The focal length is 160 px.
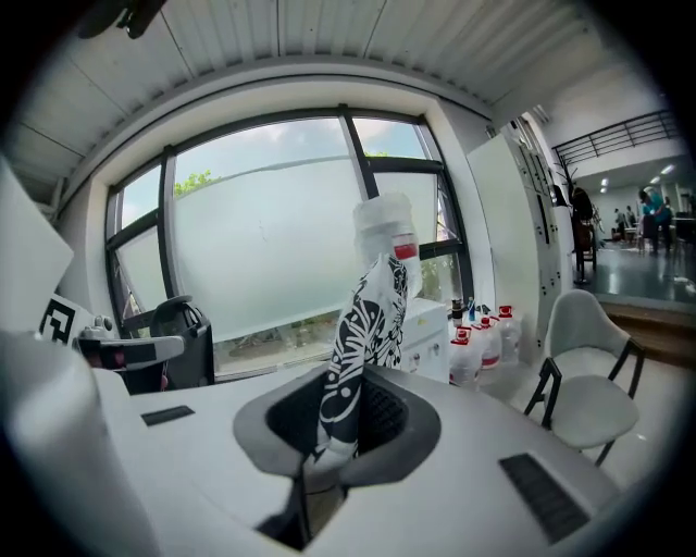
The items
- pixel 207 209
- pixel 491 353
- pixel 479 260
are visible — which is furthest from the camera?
pixel 479 260

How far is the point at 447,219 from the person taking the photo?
4.603 ft

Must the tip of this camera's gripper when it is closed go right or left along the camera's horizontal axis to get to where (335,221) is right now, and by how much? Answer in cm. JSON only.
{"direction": "left", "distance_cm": 7.5}

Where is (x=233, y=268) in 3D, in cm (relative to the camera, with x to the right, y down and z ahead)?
(-88.6, -10.8, 115.4)

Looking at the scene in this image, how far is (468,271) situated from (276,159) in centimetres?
198.8

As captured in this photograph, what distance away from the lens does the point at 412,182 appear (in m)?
1.330

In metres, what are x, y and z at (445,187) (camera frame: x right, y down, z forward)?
(0.943, -0.895, 1.307)

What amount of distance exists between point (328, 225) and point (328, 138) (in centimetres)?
83.1

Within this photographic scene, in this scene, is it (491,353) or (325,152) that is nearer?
(491,353)

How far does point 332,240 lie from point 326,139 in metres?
0.939

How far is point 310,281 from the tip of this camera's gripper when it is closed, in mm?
1181

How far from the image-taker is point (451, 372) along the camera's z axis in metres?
0.859

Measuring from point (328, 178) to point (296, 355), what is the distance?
4.864ft

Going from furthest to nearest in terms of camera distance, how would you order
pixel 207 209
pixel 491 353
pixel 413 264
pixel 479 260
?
pixel 479 260 > pixel 207 209 > pixel 491 353 > pixel 413 264

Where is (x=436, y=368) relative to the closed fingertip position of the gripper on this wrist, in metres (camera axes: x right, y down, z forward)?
(0.420, 0.341, 0.543)

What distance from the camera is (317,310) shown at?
1281mm

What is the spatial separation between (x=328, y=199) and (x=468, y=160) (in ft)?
4.001

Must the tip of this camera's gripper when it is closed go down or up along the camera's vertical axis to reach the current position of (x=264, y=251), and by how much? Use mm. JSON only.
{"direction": "up", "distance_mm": 284}

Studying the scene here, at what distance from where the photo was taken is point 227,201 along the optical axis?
110.3 cm

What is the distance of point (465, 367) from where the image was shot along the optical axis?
840mm

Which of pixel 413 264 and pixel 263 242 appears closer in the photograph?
pixel 413 264

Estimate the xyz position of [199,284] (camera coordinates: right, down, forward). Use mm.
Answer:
(-1220, 21, 1114)

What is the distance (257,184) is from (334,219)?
27.67 inches

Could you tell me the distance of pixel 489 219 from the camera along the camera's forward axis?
1.026 metres

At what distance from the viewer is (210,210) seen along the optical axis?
108.3cm

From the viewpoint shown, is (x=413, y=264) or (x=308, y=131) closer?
(x=413, y=264)

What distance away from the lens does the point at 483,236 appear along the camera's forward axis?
112.7cm
